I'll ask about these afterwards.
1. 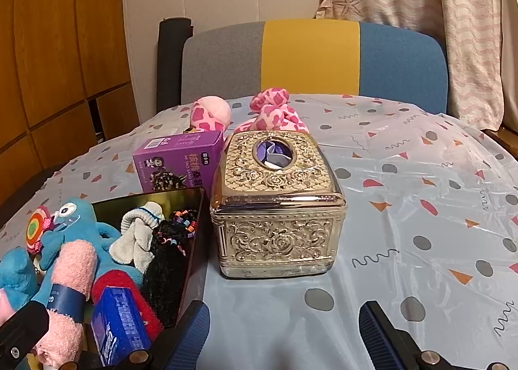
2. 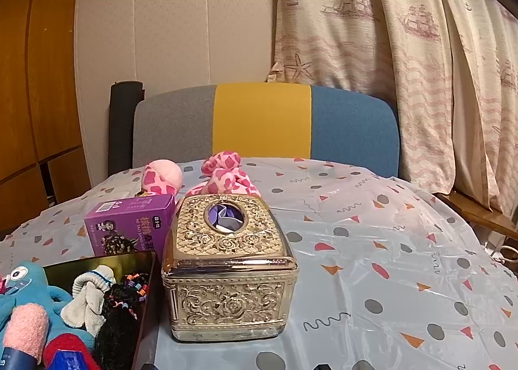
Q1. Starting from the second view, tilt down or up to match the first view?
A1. down

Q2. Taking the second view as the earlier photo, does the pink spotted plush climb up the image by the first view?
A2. yes

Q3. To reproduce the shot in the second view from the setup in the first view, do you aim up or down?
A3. up

